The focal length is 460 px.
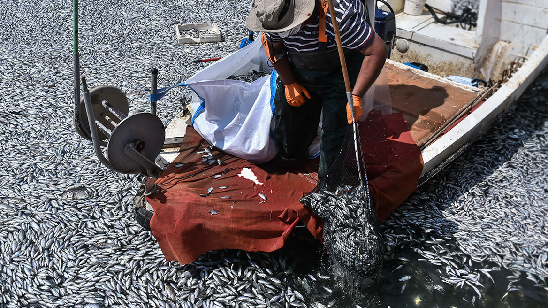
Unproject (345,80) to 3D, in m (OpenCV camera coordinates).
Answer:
(0.50, -0.52, 3.27)

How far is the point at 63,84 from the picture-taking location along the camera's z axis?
6695 mm

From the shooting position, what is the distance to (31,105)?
6125mm

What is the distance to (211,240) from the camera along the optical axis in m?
3.81

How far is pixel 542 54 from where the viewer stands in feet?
20.0

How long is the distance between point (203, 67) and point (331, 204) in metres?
4.10

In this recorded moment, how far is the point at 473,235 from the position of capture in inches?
167

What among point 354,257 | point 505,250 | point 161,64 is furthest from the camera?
point 161,64

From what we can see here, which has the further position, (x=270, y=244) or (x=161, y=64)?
(x=161, y=64)

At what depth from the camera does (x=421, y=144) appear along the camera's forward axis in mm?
4715

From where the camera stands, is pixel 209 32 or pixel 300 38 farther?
pixel 209 32

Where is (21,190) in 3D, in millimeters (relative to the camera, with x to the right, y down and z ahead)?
(-2537, 371, 4629)

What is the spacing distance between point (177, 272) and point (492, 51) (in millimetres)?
5942

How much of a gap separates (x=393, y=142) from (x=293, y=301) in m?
1.94

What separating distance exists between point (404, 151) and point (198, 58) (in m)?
3.93

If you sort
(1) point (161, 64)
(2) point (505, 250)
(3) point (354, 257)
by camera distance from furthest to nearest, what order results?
1. (1) point (161, 64)
2. (2) point (505, 250)
3. (3) point (354, 257)

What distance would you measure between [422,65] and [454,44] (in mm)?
866

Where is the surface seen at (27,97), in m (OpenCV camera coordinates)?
(-3.39, -0.77, 6.33)

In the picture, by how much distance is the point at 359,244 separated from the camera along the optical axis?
137 inches

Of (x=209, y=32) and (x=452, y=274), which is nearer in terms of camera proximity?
(x=452, y=274)

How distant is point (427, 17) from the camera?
7.98 meters

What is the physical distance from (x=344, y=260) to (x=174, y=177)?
1.72 m

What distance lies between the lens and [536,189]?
4773 millimetres
